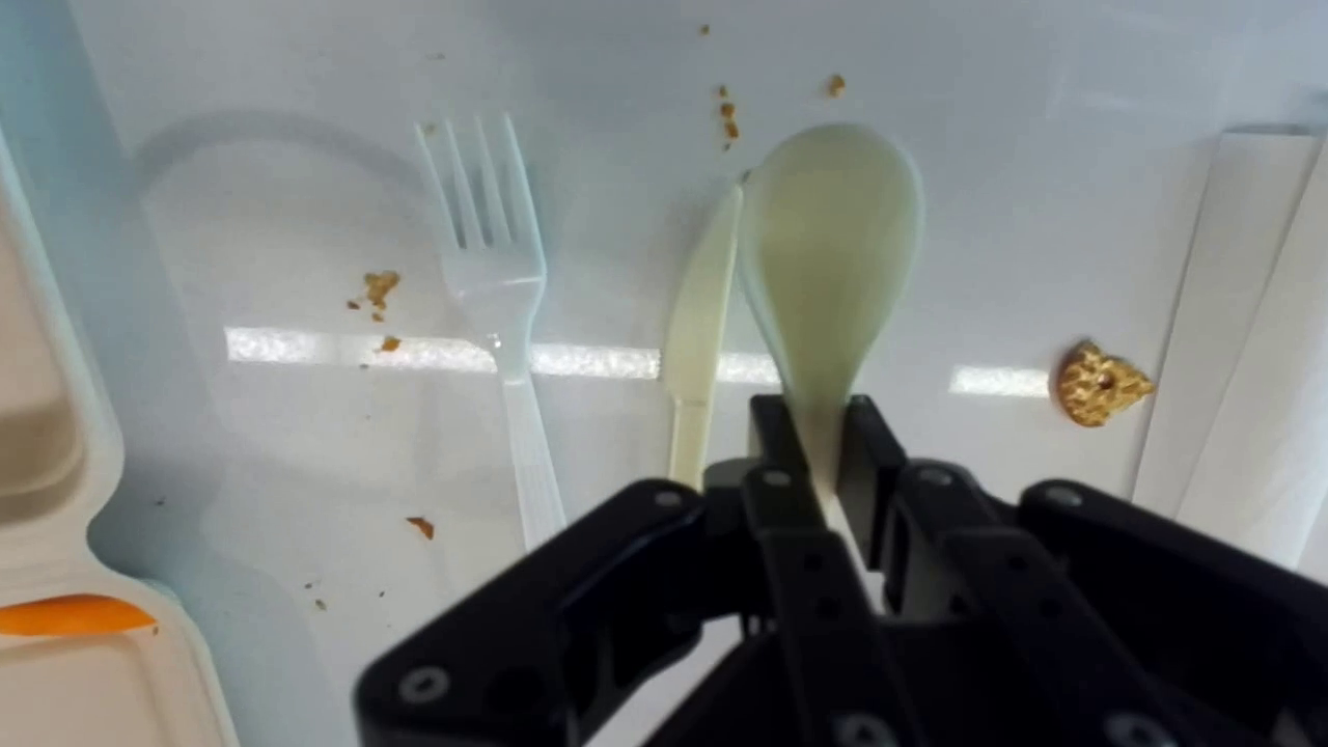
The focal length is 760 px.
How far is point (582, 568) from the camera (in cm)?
10.3
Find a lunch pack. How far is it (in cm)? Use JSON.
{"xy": [74, 696], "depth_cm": 22.2}
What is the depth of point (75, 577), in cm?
17.4
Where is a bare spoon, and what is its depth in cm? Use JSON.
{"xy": [834, 229], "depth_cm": 15.8}
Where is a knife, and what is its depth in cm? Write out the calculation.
Location: (701, 321)
Edges: (668, 324), (723, 332)
Span in pixels = √((723 − 668)² + (332 − 324)²) = 56 px
Real span ≈ 1.7 cm
Depth = focal length × real span ÷ span in pixels = 760 × 1.7 ÷ 56 = 23.1 cm
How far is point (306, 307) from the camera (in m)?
0.20
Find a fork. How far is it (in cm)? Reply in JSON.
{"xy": [501, 276], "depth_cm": 20.3}
